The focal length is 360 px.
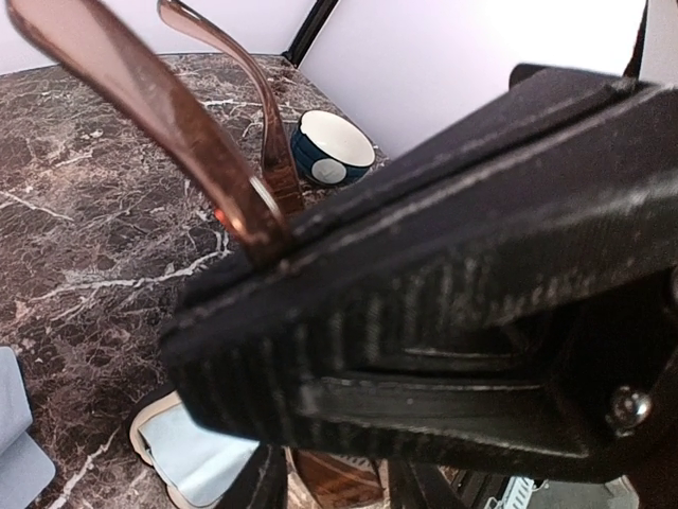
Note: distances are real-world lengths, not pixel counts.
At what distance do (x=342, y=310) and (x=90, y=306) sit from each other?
0.944 ft

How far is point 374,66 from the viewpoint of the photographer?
2.192 ft

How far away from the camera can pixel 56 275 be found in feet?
0.787

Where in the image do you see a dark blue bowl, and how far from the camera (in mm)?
(332,148), 428 mm

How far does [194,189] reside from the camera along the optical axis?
368 mm

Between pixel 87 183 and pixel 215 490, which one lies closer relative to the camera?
pixel 215 490

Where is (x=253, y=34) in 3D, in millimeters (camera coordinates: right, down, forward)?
(-152, -440, 623)

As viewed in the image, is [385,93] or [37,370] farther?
[385,93]

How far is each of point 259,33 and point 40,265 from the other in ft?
2.007

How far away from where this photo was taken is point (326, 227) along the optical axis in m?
0.041

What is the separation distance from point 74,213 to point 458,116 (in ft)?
2.009

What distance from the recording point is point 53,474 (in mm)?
162

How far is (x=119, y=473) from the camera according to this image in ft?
0.619

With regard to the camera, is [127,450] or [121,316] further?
[121,316]

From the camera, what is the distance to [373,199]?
0.041 meters

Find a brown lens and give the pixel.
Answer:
[339,479]

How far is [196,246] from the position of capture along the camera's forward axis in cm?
33.0

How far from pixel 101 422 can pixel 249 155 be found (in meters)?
0.349

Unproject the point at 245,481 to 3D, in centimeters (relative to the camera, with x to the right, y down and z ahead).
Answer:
(-1.8, 4.8, 6.6)
